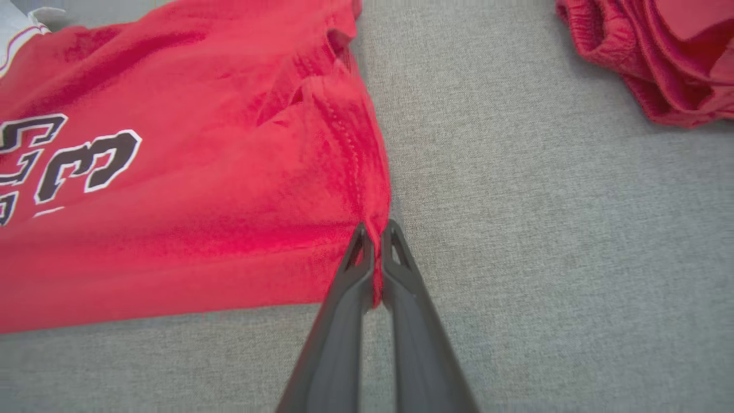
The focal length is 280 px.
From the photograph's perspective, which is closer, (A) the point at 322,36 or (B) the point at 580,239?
(B) the point at 580,239

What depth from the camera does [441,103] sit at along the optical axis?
0.170 metres

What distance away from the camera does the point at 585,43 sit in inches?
6.32

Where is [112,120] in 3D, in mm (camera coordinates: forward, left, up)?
(184, 172, 58)

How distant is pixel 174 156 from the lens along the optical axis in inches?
6.71

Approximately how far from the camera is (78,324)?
0.499 feet

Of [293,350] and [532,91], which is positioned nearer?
[293,350]

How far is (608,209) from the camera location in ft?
0.475

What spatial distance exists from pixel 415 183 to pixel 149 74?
7.87 inches

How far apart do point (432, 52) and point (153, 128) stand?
188 millimetres

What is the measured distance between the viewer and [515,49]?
17.9 centimetres

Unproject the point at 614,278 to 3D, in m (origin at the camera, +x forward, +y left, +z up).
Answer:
(0.136, -0.123, -0.036)

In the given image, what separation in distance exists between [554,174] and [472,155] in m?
0.044

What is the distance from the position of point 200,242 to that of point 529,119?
199 millimetres

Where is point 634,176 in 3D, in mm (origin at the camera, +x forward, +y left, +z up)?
(148, -146, 16)

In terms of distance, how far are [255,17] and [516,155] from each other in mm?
208

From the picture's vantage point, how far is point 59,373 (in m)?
0.149

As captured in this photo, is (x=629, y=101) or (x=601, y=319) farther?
(x=629, y=101)

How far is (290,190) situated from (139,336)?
0.378 ft

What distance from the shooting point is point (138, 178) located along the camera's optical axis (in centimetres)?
16.8

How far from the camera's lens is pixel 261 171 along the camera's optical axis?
15.1cm
